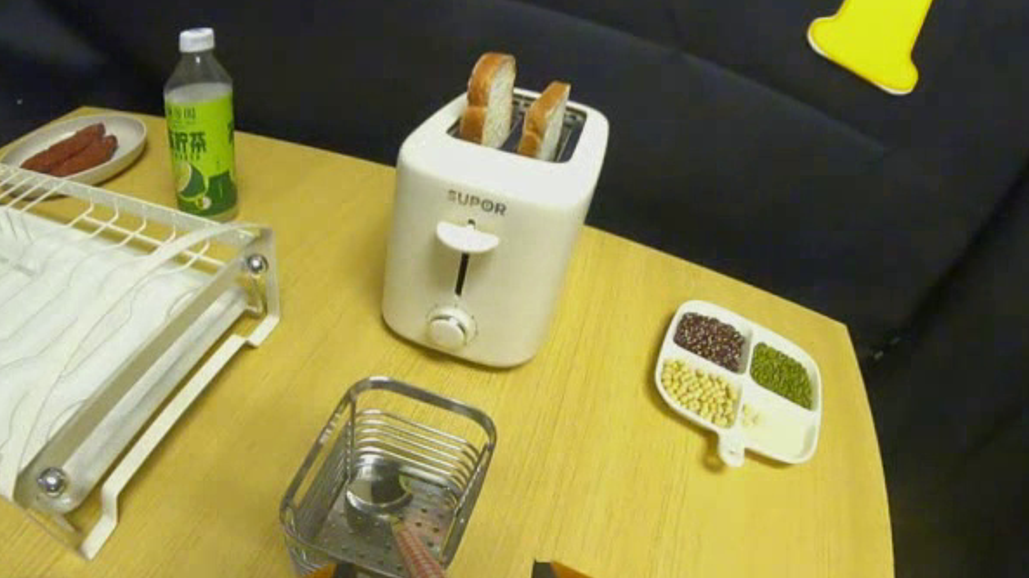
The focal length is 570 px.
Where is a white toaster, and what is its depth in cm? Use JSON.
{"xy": [488, 203], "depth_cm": 30.3}
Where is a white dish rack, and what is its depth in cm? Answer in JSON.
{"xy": [42, 304], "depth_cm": 36.3}
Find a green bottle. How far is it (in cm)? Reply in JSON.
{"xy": [196, 96], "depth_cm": 37.3}
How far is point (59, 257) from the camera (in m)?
0.400
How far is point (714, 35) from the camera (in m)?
0.465
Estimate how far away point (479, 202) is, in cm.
30.4
